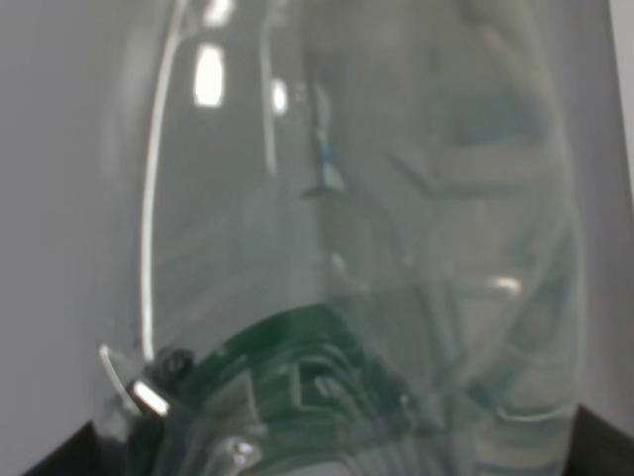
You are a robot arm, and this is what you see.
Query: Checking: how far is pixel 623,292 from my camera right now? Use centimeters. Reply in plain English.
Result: The camera is separated from pixel 623,292 by 28.7 cm.
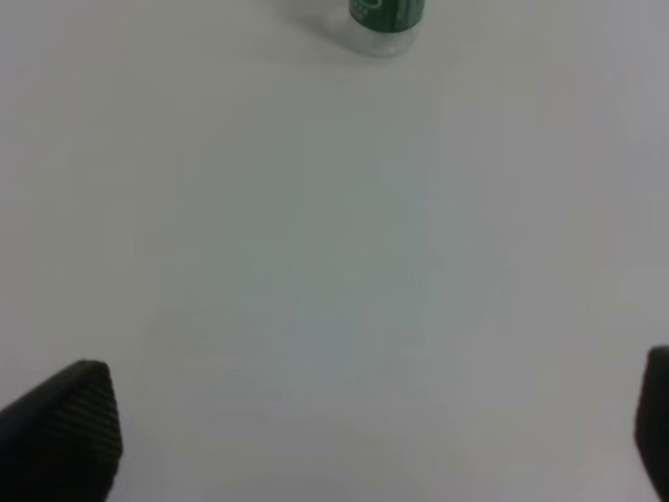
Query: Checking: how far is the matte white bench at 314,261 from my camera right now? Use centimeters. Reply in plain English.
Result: The camera is separated from the matte white bench at 314,261 by 35.5 cm.
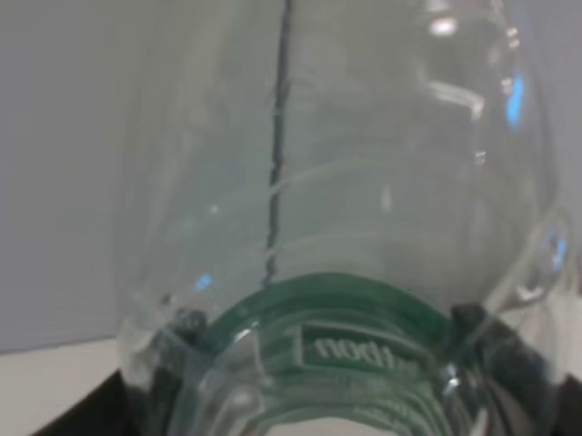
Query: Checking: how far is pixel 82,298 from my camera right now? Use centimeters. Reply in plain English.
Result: The camera is separated from pixel 82,298 by 27.6 cm.
